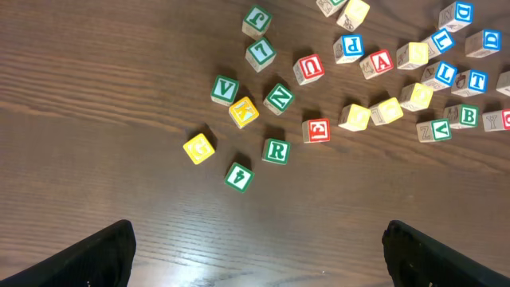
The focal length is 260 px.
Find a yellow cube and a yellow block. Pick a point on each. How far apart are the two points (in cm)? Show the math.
Yellow cube: at (199, 148), depth ~ 33.2 cm
Yellow block: at (390, 108), depth ~ 36.5 cm
Difference in the image plane ~ 26.9 cm
Depth difference = 36.5 - 33.2 = 3.3 cm
Total distance = sqrt(difference in the image plane**2 + depth difference**2) = sqrt(26.9**2 + 3.3**2) = 27.1 cm
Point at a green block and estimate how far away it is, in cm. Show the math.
Location: (240, 176)
Edges: (229, 172), (250, 184)
Apparent size = sqrt((250 - 229)**2 + (184 - 172)**2) = 24 px
Physical size ~ 3.1 cm
Distance = focal length * physical size / apparent size = 260 * 3.1 / 24 = 33.6 cm
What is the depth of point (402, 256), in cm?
8.4
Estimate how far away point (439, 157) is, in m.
0.404
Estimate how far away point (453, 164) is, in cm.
40.6
